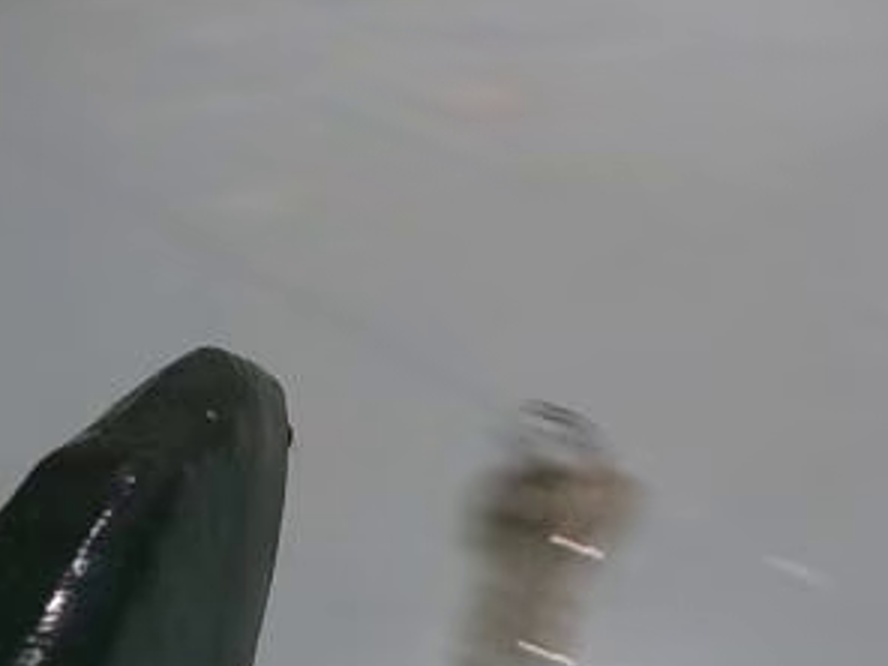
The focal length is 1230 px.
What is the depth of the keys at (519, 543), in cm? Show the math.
Real size ≈ 2.9 cm
Endpoints: (468, 523), (591, 572)
Apparent size = √((591 − 468)² + (572 − 523)²) = 132 px
Distance from the camera = focal length × real size / apparent size = 1230 × 2.9 / 132 = 27.0 cm
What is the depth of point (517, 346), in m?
0.34
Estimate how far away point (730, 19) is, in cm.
81.2
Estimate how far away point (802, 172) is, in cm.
45.6
